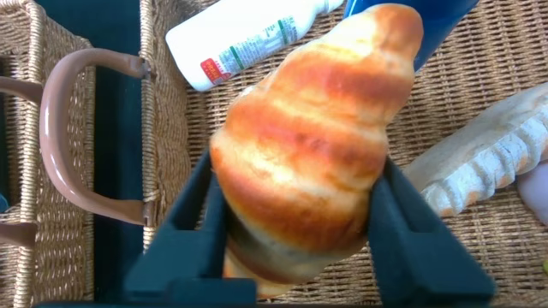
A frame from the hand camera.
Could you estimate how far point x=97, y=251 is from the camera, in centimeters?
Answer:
25.8
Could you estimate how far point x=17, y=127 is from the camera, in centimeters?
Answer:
28.7
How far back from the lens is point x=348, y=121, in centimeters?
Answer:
8.0
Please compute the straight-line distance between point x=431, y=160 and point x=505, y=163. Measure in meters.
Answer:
0.041
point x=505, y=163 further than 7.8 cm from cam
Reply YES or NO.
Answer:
YES.
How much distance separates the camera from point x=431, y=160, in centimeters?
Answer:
19.8
